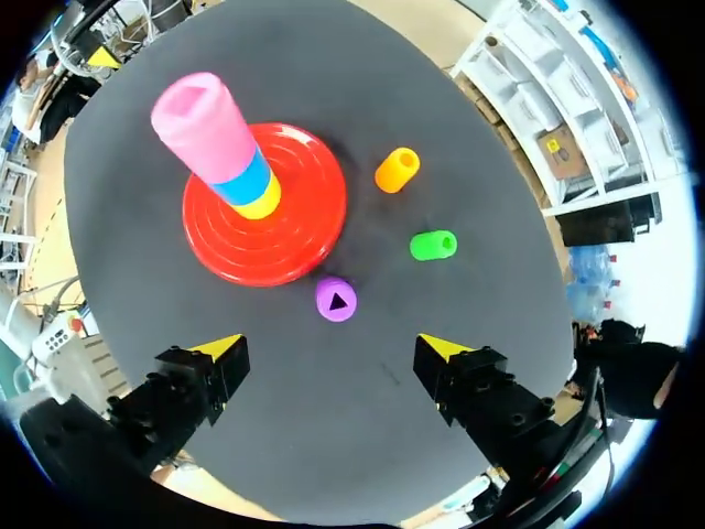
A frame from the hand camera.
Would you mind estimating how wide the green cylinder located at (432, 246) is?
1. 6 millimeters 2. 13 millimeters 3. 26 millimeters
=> 3
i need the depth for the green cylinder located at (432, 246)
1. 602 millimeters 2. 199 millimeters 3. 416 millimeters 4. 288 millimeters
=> 2
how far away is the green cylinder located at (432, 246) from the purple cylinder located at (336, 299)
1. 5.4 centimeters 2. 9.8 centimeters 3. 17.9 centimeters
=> 2
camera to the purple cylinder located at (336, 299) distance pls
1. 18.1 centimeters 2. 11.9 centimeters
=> 1
